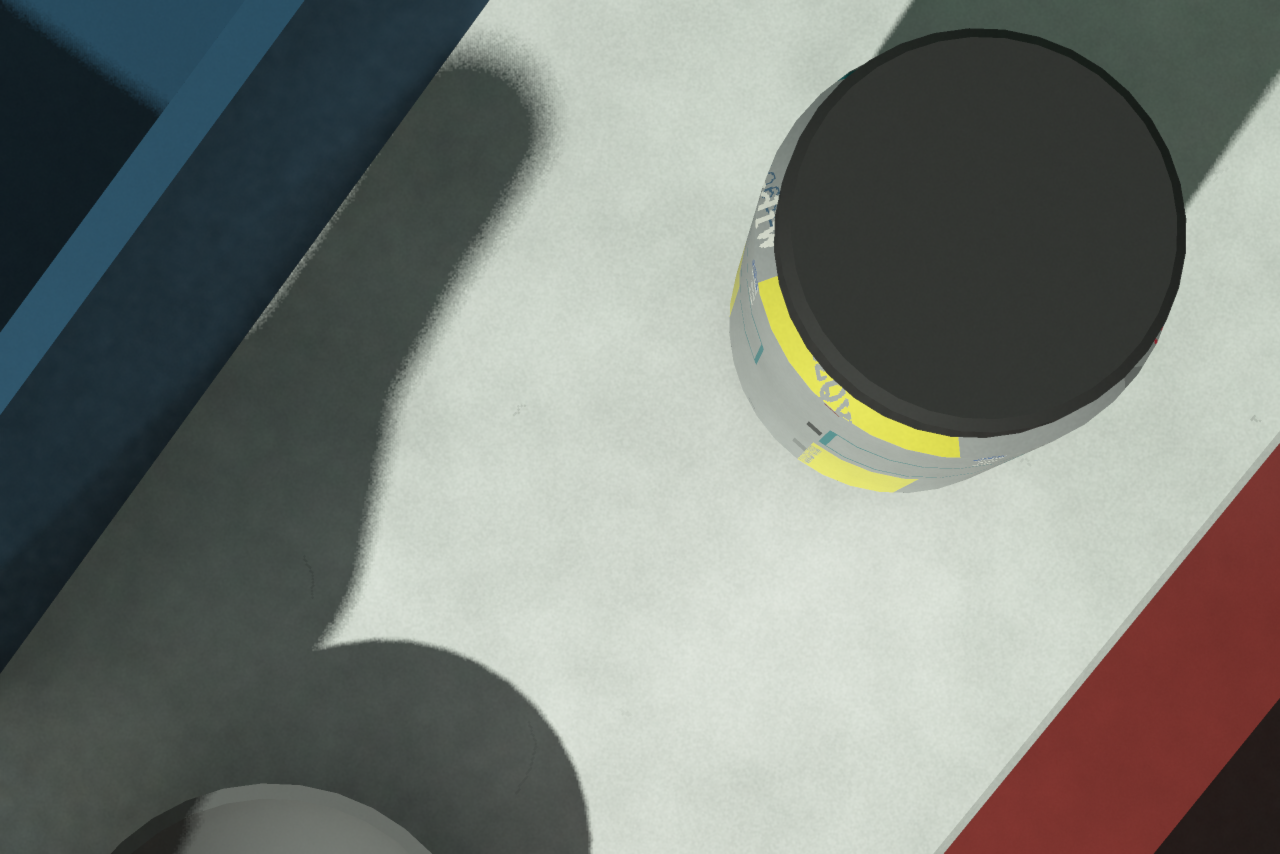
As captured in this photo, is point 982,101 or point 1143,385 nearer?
point 982,101

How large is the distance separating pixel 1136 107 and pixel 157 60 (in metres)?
0.227

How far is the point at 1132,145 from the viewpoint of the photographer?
37.7 centimetres

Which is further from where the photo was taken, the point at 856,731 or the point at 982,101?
the point at 856,731

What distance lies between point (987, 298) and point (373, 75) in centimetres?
14.6

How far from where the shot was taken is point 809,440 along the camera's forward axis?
0.451 metres

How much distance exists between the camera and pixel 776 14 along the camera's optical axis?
508 mm

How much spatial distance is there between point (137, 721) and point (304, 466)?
65 mm

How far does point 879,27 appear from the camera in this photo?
0.508 meters

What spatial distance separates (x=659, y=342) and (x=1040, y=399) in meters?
0.143

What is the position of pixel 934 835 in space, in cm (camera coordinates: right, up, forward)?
(6.3, -8.8, 49.2)

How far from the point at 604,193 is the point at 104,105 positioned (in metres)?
0.111

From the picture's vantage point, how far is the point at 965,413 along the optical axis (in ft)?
1.223

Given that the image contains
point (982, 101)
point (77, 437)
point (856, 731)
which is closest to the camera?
point (982, 101)

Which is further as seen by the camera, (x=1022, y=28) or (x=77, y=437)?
(x=1022, y=28)

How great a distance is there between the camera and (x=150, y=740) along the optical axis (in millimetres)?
493

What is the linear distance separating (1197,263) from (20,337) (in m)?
0.257

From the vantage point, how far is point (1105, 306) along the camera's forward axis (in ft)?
1.228

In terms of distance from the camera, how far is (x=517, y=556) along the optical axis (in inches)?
19.57

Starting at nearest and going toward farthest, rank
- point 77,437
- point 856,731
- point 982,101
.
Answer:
1. point 982,101
2. point 77,437
3. point 856,731

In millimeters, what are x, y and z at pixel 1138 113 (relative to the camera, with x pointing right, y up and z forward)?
(82, 52, 378)

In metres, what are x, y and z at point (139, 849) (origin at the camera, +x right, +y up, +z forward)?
(-0.100, -0.084, 0.458)

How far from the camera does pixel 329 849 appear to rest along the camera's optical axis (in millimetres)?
481
